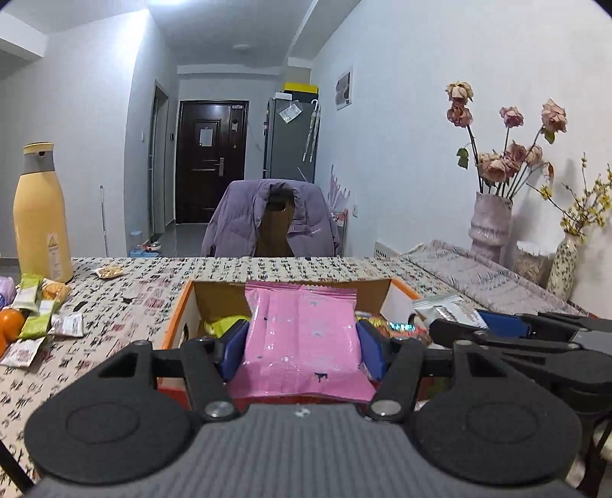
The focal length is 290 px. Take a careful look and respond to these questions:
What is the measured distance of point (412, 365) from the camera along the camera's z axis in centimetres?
8.0

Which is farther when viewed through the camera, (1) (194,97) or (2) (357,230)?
(1) (194,97)

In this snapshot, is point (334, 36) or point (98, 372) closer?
point (98, 372)

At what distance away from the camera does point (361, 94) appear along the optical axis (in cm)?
187.6

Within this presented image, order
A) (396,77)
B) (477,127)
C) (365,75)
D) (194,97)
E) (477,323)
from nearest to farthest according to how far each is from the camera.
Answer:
(477,323)
(477,127)
(396,77)
(365,75)
(194,97)

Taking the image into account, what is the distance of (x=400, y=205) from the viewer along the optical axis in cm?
149.1

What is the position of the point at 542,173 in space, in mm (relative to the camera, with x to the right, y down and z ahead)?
(718, -245, 606)

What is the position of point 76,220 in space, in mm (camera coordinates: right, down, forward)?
(-2285, -350, 2198)

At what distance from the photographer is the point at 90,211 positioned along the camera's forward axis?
2229mm

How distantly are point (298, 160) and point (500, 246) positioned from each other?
2.657 m

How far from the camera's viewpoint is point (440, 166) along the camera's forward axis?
1.140 meters

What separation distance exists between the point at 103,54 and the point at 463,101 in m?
3.129

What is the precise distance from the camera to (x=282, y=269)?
684 millimetres

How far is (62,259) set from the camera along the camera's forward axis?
18.04 inches

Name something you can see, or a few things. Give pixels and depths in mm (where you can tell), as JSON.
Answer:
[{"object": "white packet", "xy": [447, 308], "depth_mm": 194}, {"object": "patterned tablecloth", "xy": [306, 268], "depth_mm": 704}, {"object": "purple jacket", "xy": [239, 220], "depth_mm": 1237}, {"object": "pink snack packet", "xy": [301, 333], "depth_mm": 143}, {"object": "tall yellow bottle", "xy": [39, 214]}, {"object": "open cardboard box", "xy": [214, 293], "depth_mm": 411}]

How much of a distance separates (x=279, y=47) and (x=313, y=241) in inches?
130.13

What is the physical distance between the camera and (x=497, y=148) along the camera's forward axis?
788mm

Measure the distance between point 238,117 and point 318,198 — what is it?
377.9 centimetres
